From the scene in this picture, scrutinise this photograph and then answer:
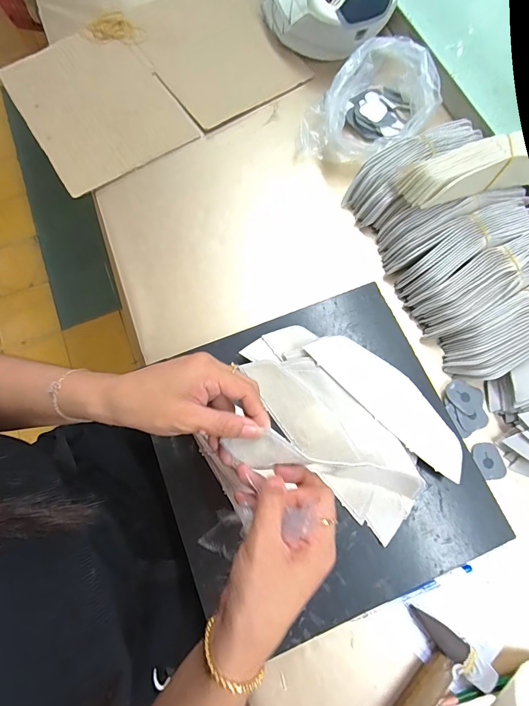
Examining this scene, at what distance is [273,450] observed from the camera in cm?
28.3

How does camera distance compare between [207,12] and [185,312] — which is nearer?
[185,312]

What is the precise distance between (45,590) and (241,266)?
37.8cm

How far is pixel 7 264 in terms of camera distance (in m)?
1.260

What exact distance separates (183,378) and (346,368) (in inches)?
6.87

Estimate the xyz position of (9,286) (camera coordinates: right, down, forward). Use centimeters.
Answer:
(-87.4, -22.7, 124.9)

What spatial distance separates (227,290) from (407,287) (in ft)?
0.728

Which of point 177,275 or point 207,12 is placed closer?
point 177,275

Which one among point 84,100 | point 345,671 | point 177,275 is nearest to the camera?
point 345,671

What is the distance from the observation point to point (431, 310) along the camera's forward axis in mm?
427

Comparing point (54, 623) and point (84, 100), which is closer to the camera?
point (54, 623)

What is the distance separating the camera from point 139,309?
457mm

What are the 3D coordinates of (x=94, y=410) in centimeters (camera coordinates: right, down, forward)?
(-12.7, 4.3, 27.3)

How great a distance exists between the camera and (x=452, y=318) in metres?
0.410

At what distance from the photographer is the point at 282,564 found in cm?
23.6

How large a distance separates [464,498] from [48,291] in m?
1.347

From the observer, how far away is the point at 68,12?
2.022 feet

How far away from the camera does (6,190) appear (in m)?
1.472

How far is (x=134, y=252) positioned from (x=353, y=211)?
0.295 metres

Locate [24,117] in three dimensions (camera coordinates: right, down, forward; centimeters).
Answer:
(-36.1, -35.5, 54.9)

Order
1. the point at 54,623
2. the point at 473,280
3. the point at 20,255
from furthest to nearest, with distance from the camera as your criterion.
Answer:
the point at 20,255 → the point at 473,280 → the point at 54,623

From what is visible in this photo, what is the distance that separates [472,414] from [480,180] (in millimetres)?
259

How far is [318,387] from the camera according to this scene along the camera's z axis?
369 mm
